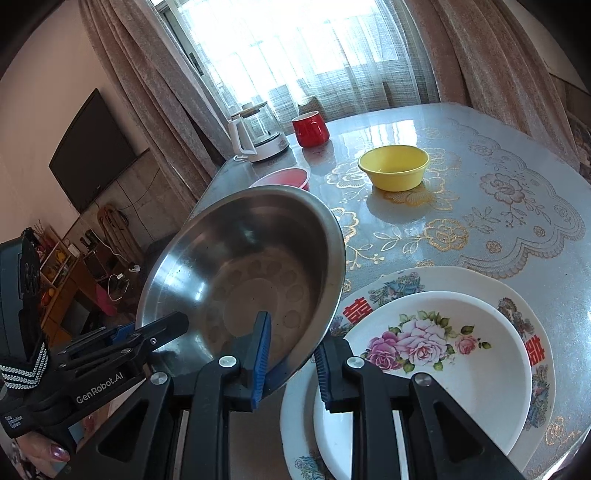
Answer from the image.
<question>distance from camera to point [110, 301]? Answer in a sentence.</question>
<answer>It's 133.8 centimeters away.</answer>
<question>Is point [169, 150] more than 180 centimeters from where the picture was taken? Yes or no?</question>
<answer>No</answer>
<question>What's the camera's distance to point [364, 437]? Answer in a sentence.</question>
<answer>It's 4.5 centimeters away.</answer>
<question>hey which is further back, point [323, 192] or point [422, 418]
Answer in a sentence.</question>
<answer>Point [323, 192] is deeper.</answer>
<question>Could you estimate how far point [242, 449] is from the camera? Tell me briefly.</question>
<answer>Maybe 14.1 centimeters.</answer>
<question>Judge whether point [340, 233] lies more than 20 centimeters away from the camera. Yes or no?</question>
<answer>No</answer>
